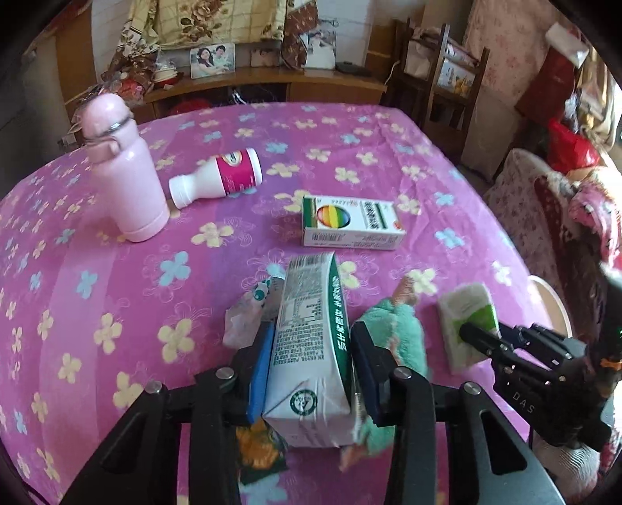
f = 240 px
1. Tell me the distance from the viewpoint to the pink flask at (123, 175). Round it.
Approximately 0.16 m.
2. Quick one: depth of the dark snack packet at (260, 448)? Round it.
Approximately 0.11 m.
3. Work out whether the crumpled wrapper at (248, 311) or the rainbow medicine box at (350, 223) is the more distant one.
The rainbow medicine box.
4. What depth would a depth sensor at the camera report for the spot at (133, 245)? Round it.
Approximately 0.22 m.
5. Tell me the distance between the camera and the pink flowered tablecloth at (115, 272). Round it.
Approximately 0.20 m.
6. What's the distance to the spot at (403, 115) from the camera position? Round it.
Approximately 0.54 m.
